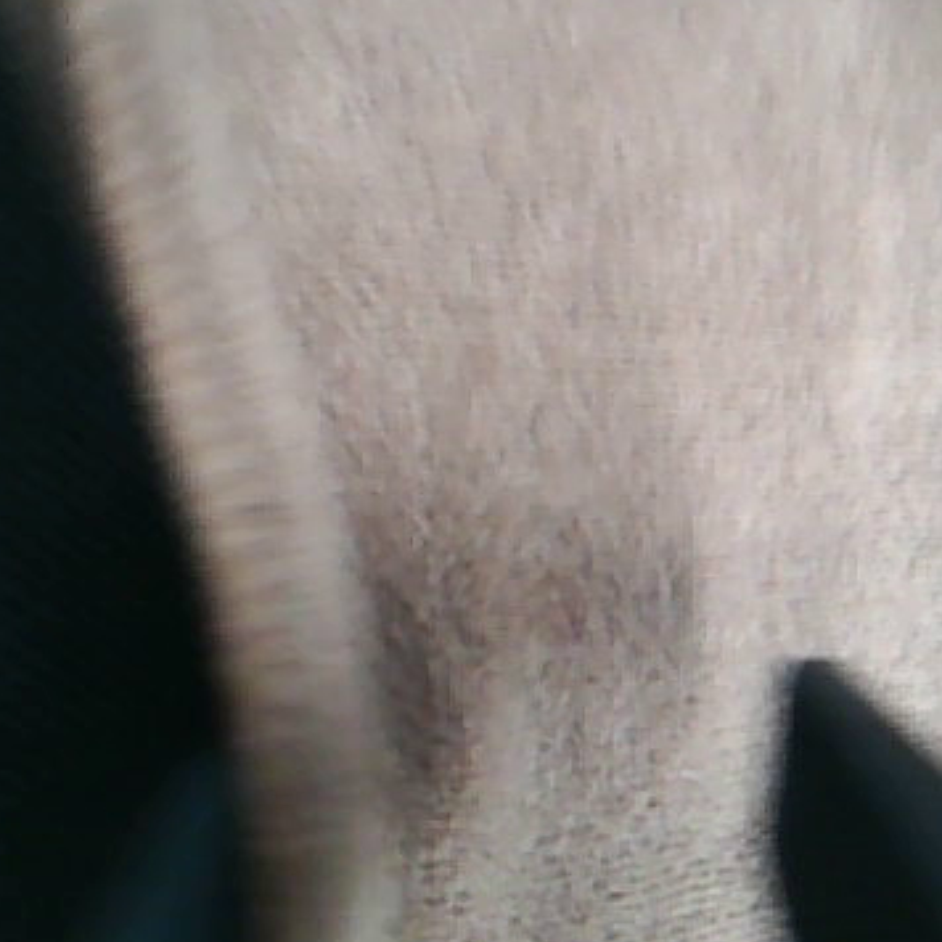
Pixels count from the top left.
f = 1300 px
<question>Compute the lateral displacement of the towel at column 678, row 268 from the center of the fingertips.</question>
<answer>right: 0.017 m</answer>
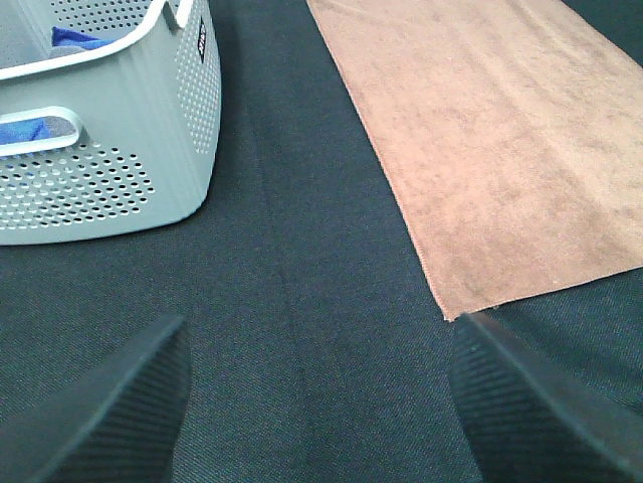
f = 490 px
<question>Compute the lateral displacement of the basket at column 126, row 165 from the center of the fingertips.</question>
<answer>left: 0.153 m</answer>
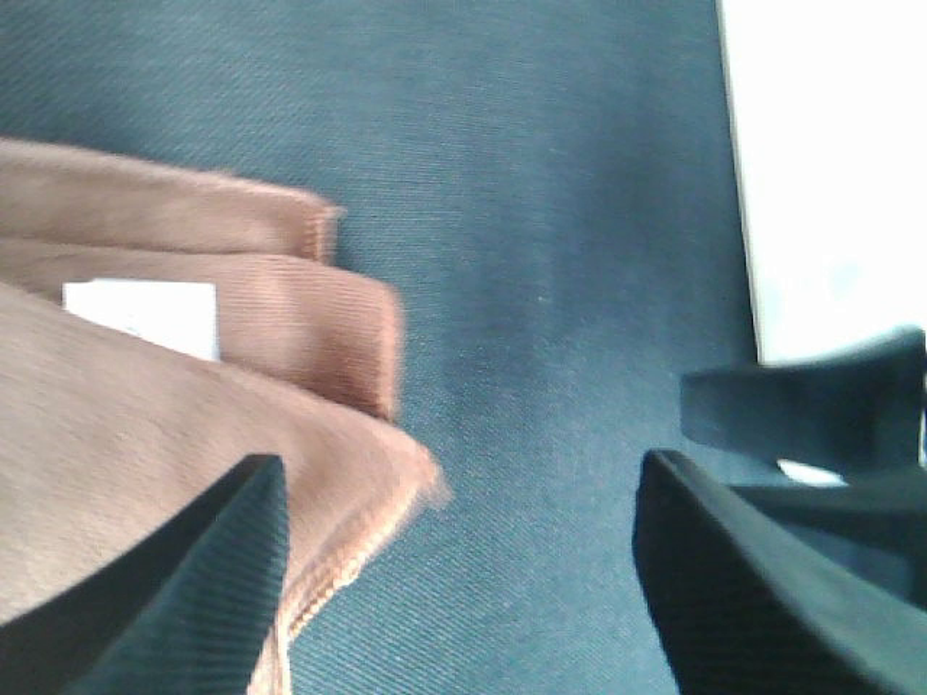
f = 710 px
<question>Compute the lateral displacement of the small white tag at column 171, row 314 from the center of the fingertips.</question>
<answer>left: 0.080 m</answer>
